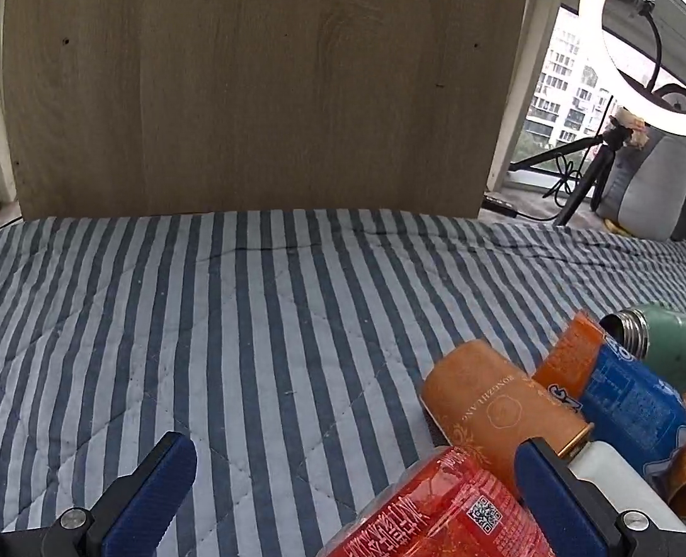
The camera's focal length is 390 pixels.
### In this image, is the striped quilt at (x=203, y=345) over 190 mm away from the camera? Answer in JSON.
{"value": true}

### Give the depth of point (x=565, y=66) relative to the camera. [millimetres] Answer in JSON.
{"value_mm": 439}

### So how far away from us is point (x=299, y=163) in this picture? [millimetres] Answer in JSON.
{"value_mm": 383}

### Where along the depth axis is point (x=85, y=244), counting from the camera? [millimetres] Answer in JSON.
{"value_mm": 305}

